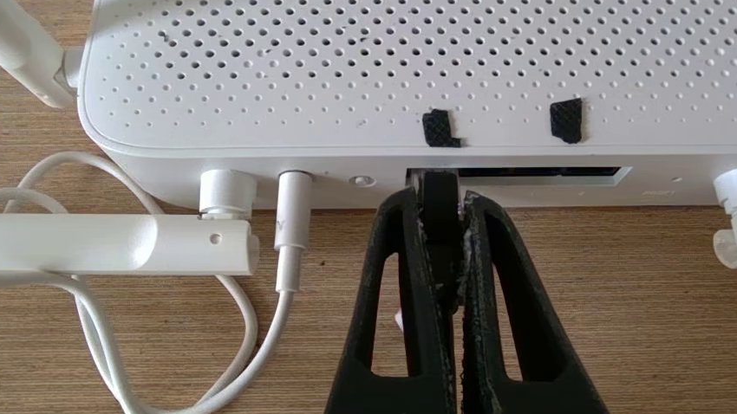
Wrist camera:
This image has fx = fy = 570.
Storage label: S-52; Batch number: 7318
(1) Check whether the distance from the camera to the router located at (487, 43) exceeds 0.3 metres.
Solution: no
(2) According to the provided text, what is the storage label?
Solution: The storage label is S-52.
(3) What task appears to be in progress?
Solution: Manipulating something at the device's slot
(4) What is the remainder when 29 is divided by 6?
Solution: The remainder is 5.
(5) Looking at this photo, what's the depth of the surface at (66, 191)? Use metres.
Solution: 0.169
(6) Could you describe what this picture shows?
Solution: A black gripper is positioned at the edge of a white device with a perforated top, which has white cables and antenna-like parts around it and rests on a wood-grain surface.
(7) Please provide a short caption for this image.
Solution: Black gripper at a white perforated device
